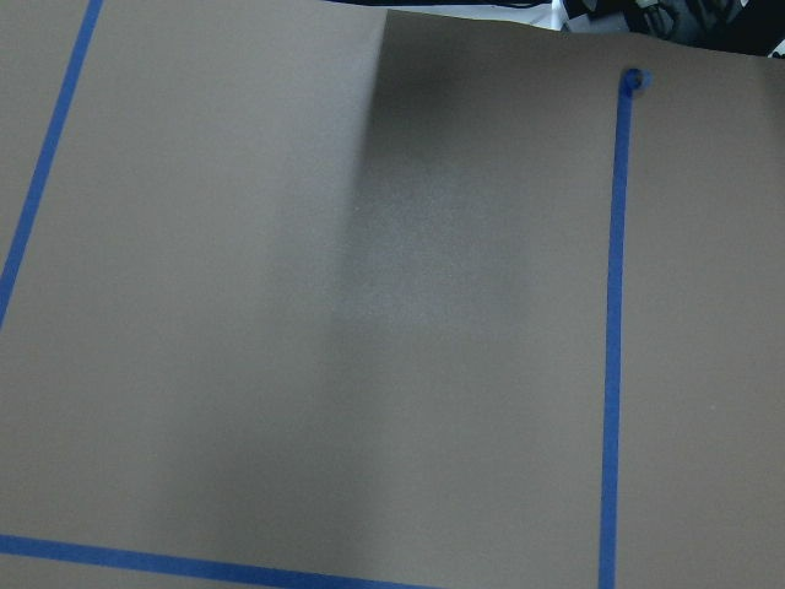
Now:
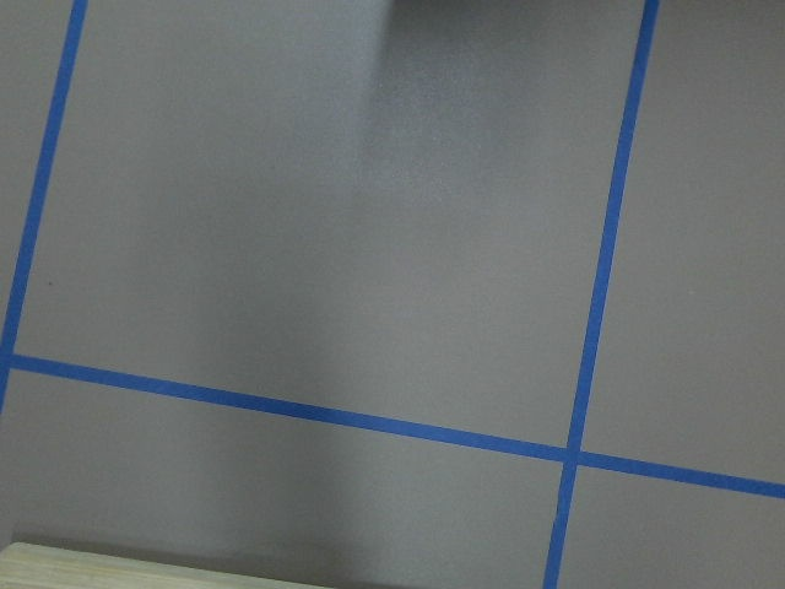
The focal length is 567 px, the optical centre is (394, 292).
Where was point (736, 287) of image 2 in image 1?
[761, 398]
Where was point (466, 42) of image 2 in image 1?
[442, 162]
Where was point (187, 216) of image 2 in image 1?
[150, 356]
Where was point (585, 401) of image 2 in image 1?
[613, 545]
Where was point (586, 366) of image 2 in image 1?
[609, 501]
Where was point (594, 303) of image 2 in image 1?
[607, 426]
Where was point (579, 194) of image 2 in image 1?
[575, 307]
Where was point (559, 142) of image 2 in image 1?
[547, 255]
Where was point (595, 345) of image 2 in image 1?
[615, 475]
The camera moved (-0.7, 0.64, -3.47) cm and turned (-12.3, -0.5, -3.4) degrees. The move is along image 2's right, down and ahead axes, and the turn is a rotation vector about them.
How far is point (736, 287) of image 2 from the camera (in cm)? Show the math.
In image 1: (761, 398)
Lens distortion: small
Corrected for the turn = (761, 398) rotated by (12.3, 0.5, 3.4) degrees = (757, 297)
Parallax in x = 757 − 736 = 21 px
Pixels from centre = 757 − 394 = 363 px
Depth = (focal length × move right − pixels from centre × move ahead) ÷ parallax = (567 × (-0.7) − 363 × (-3.47)) ÷ 21 = (-396.9 − (-1259.61)) ÷ 21 = 862.71 ÷ 21 = 41.1 cm
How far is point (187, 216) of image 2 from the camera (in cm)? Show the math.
In image 1: (150, 356)
Lens distortion: small
Corrected for the turn = (150, 356) rotated by (12.3, 0.5, 3.4) degrees = (156, 219)
Parallax in x = 156 − 187 = -31 px
Pixels from centre = 156 − 394 = -238 px
Depth = (focal length × move right − pixels from centre × move ahead) ÷ parallax = (567 × (-0.7) − (-238) × (-3.47)) ÷ (-31) = (-396.9 − 825.86) ÷ (-31) = -1222.76 ÷ (-31) = 39.4 cm
